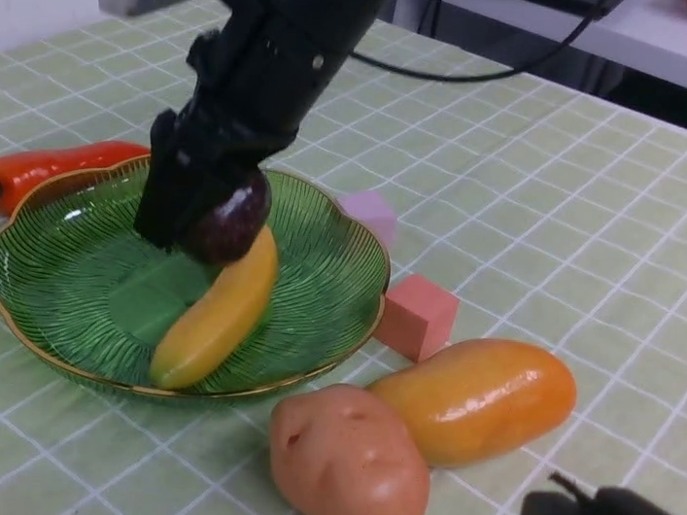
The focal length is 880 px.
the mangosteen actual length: 56 mm
